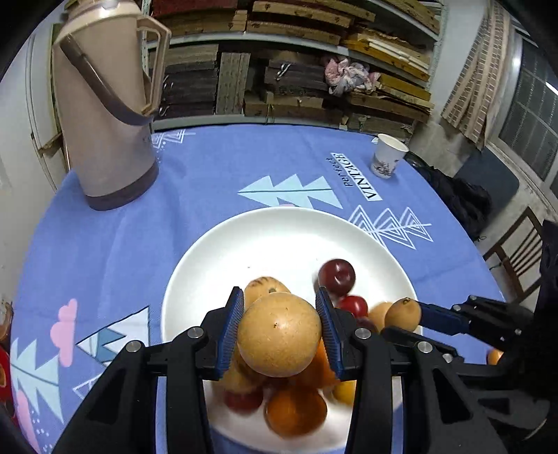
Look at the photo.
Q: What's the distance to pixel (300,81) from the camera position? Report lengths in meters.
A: 1.003 meters
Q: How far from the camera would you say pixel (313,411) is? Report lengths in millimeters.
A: 115 millimeters
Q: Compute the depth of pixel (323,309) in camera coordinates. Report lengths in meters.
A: 0.099 meters
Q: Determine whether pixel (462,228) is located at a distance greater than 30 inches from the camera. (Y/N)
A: N
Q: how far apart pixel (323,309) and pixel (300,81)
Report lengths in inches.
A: 51.4 inches
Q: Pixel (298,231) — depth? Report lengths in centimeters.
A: 26.1 centimeters
